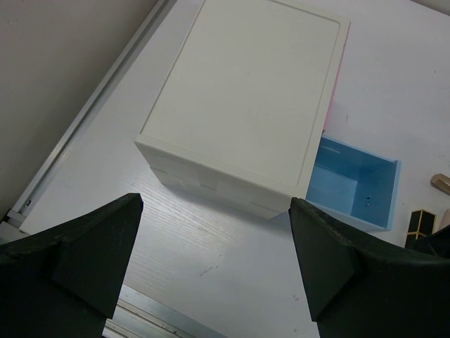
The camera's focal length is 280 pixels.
Prompt: Check the distance from my fingertips to the white box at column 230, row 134.
Response: 12.8 cm.

